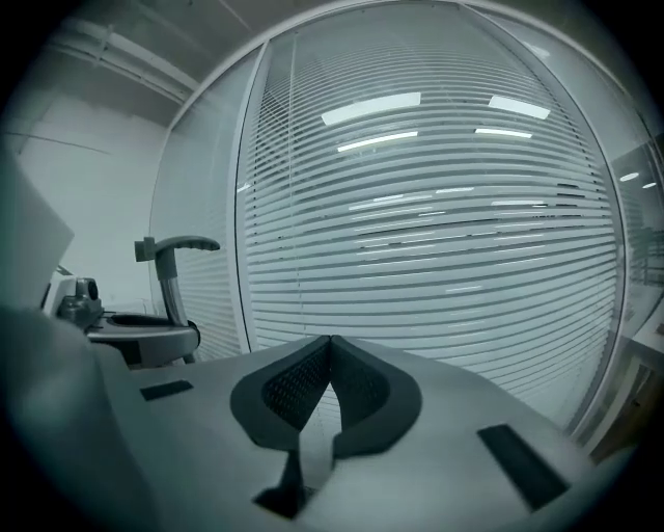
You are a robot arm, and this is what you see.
The distance from the camera to the spot at <393, 256> is 22.4 cm.
In this image, the depth of the spot at <370, 308> is roughly 23.7 cm.
The distance from the camera to the spot at <224, 160> is 37.2 cm.
The z-distance from the camera to the spot at <279, 243> is 29.7 cm.
Between the spot at <370, 308> and the spot at <393, 256>, the distance is 8.7 cm.
Comparing the spot at <214, 270> and the spot at <463, 176>, the smaller distance from the camera belongs to the spot at <463, 176>.
